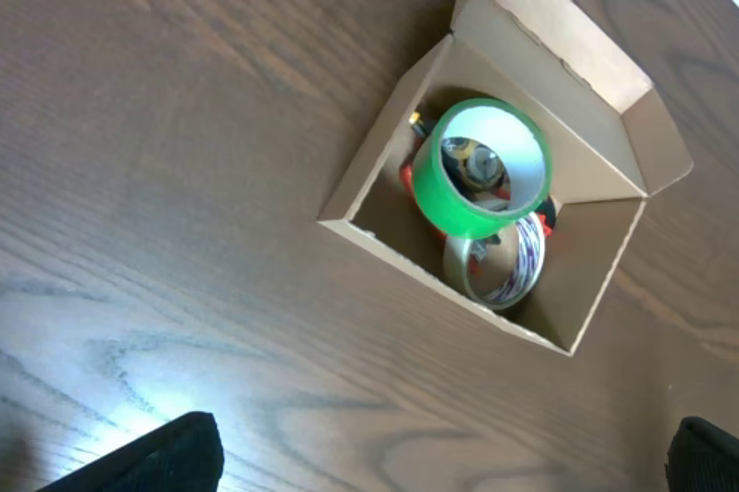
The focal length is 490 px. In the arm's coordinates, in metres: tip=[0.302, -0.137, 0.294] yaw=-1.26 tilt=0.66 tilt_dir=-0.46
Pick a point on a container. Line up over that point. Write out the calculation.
Container: pixel (560, 68)
Spot straight below the gripper: (244, 312)
Offset right in the image ≈ 0.248 m
Offset up in the image ≈ 0.213 m
Image right, in the arm's axes = (cos(yaw), sin(yaw)) = (cos(-1.26), sin(-1.26)) = (0.306, -0.952)
Image up, in the arm's axes = (-sin(yaw), cos(yaw)) = (0.952, 0.306)
Move = offset right * image right + offset up * image up = 0.248 * (0.306, -0.952) + 0.213 * (0.952, 0.306) = (0.279, -0.171) m
Goal = tip + move = (0.302, -0.137) + (0.279, -0.171) = (0.581, -0.308) m
Length of the move = sqrt(0.279^2 + (-0.171)^2) = 0.327 m
Lined up to begin with (within 0.02 m)? 0.327 >= 0.02, so no
